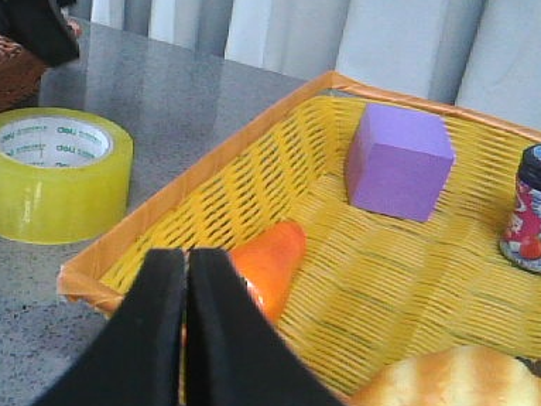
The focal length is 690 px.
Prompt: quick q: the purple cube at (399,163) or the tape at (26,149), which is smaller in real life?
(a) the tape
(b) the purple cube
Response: b

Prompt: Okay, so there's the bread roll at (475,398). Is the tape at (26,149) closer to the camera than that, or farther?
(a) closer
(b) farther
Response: b

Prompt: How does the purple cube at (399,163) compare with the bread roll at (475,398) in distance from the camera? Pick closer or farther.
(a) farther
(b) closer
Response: a

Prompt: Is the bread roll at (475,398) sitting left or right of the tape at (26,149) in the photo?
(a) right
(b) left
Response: a

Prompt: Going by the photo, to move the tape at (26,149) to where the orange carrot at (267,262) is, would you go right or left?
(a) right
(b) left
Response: a

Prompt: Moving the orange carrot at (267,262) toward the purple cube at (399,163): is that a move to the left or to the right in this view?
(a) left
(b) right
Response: b

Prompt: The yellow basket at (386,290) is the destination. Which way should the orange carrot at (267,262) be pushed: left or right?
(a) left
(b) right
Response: b

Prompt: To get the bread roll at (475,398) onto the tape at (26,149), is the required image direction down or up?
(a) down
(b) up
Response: b

